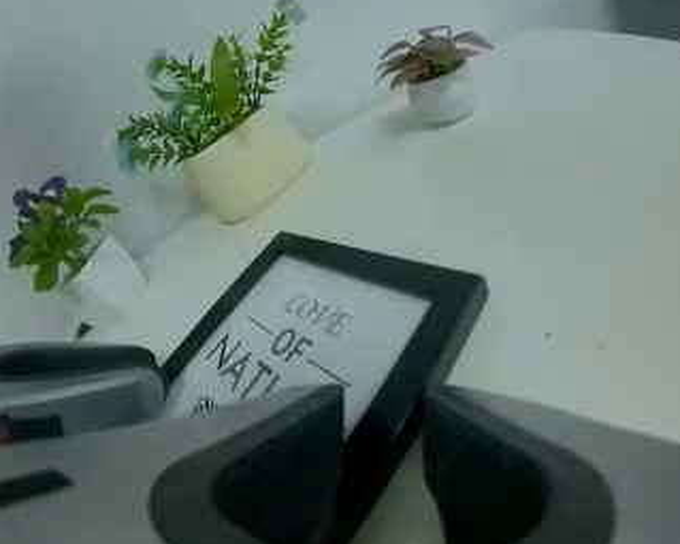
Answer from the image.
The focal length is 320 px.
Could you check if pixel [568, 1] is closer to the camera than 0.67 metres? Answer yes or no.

Yes.

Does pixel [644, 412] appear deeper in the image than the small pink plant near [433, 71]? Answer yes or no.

No.

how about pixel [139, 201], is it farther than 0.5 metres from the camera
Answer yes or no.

No.

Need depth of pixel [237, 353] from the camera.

It's 0.172 metres away.

